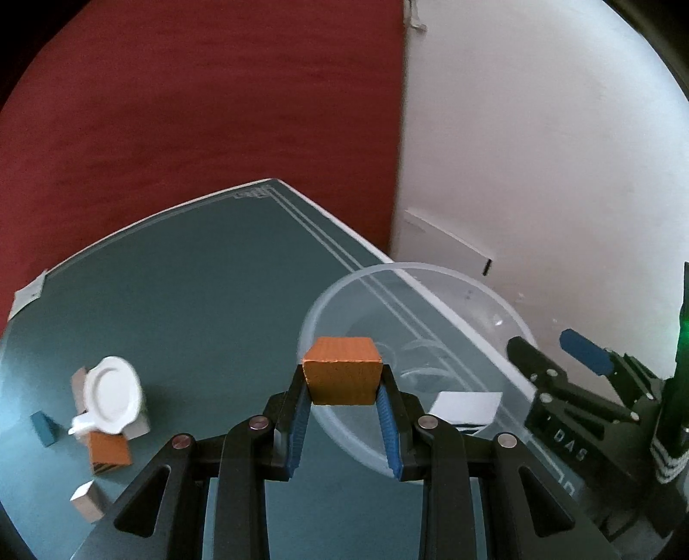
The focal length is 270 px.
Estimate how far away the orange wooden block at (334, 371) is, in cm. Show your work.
Real size: about 3.1 cm
Edges: (303, 371), (382, 371)
Apparent size = 382 - 303 = 79 px
Distance from the camera = focal length * real size / apparent size = 270 * 3.1 / 79 = 10.6 cm
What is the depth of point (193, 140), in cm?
44.6
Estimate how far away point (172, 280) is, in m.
0.30
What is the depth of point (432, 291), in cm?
29.6
